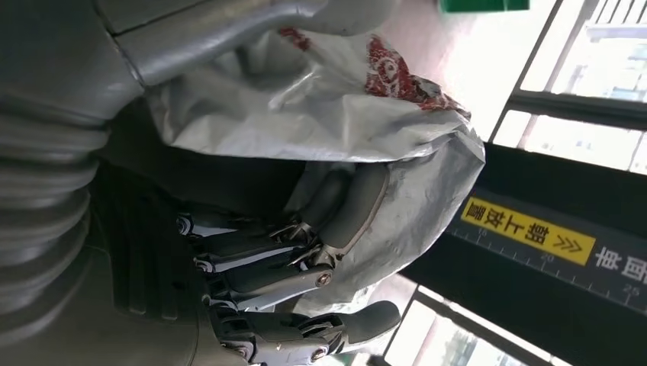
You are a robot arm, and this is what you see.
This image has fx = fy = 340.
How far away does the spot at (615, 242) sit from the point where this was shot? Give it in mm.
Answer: I'd estimate 256 mm.
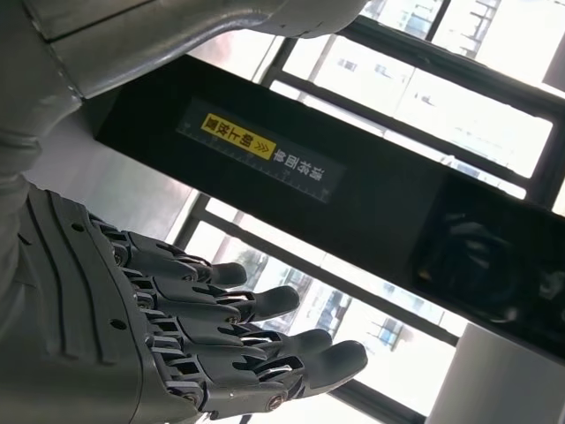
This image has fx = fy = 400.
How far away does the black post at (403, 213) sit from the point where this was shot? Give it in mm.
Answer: I'd estimate 458 mm.
